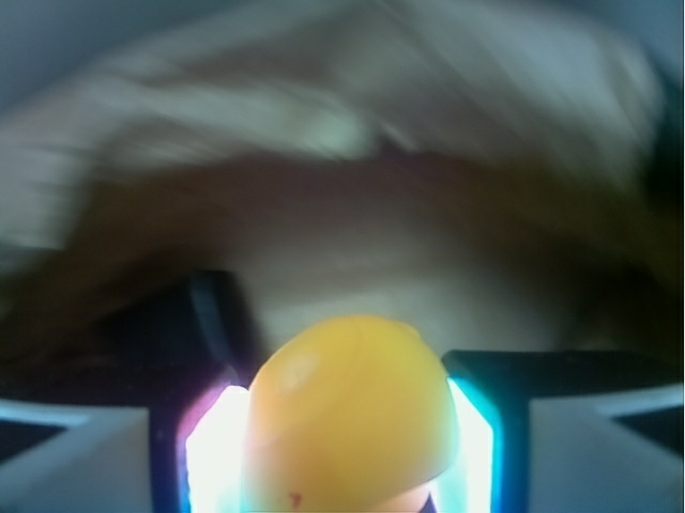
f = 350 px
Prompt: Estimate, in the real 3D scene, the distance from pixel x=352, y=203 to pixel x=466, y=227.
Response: Around 44 millimetres

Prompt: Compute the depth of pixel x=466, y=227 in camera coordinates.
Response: Around 132 millimetres

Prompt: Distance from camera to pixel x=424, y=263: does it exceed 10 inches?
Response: No

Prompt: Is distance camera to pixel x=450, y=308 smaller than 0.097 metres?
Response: No

